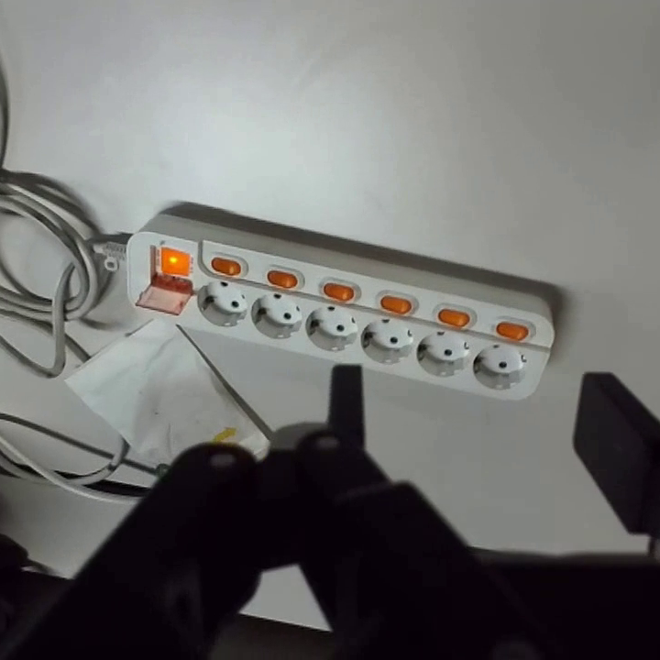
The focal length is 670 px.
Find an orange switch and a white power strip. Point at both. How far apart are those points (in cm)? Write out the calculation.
Orange switch: pixel (514, 331), depth ≈ 47.4 cm
White power strip: pixel (261, 282), depth ≈ 49.2 cm
Gap in the image plane ≈ 18.4 cm
Depth gap = 49.2 − 47.4 = 1.8 cm
Distance = √(gap in the image plane² + depth gap²) = √(18.4² + 1.8²) = 18.5 cm
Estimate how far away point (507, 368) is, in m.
0.508
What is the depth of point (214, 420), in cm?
59.2
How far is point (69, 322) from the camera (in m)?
0.584
